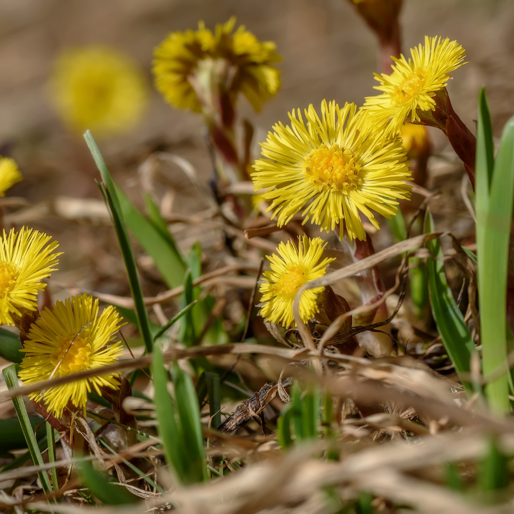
Input: how far between the point at (318, 147) and the narrow green leaf @ (122, 242)
1) 0.9 centimetres
2) 3.7 centimetres
3) 7.5 centimetres
4) 1.8 centimetres
Output: 2
Input: What depth does the camera see the narrow green leaf @ (122, 242) at?
1) 11.7 centimetres
2) 20.7 centimetres
Output: 1
Input: Please report the distance between the lens and the point at (267, 55).
1) 14.4 centimetres
2) 30.0 centimetres
Output: 1
Input: If I drew a straight line from the point at (239, 89) to the point at (267, 55), how long would it be, in centimetres?
Output: 1.2 centimetres.
Input: Of the point at (239, 89) and the point at (12, 298), is the latter farther from the camera?
1) Yes
2) No
Output: 2
Input: depth from camera for the point at (318, 147)
1) 19.8 centimetres
2) 6.4 centimetres
3) 34.9 centimetres
4) 11.3 centimetres
Output: 4
